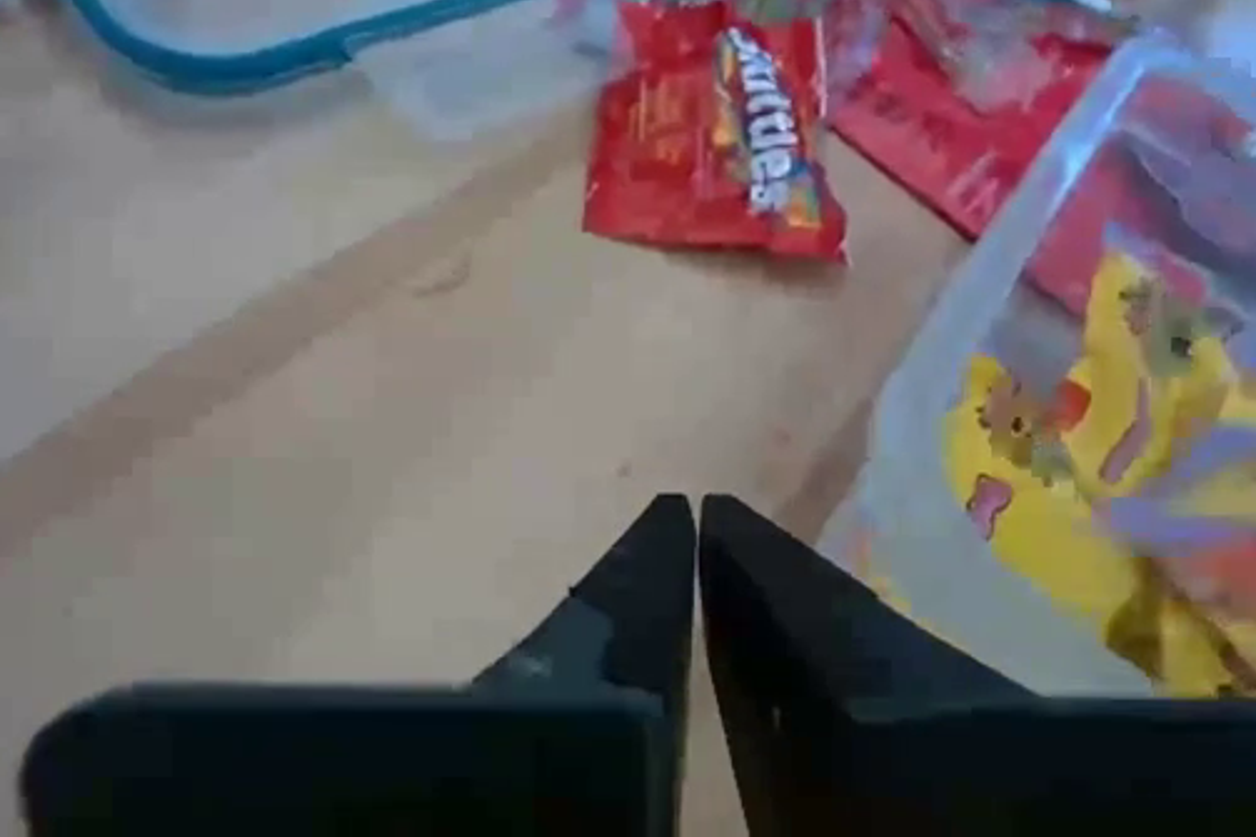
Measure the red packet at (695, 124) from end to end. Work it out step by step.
Physical size ≈ 6.1 cm
Opposite edges: (599, 117), (815, 134)
Size in the image = sqrt((815 - 599)^2 + (134 - 117)^2) = 217 px
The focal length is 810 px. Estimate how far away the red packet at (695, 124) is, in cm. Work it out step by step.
Depth = focal length * physical size / size in the image = 810 * 6.1 / 217 = 22.8 cm
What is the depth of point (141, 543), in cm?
14.3
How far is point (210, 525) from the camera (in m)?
0.148
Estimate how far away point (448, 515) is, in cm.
16.3
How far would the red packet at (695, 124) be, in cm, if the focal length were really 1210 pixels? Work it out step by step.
Depth = focal length * physical size / size in the image = 1210 * 6.1 / 217 = 34.0 cm
